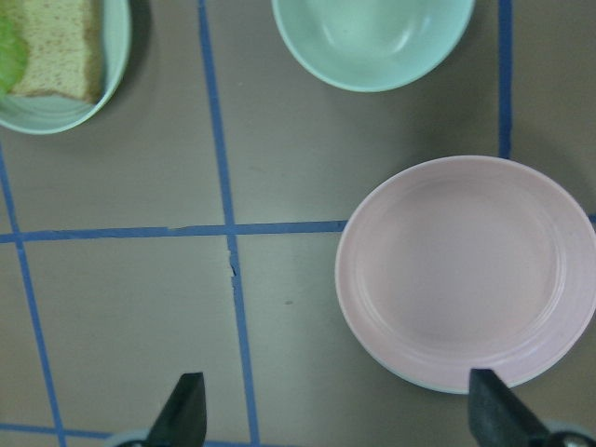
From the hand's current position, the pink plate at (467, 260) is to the right.
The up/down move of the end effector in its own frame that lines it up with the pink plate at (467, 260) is 0.3 centimetres up.
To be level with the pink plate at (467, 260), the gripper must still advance 21.4 centimetres.
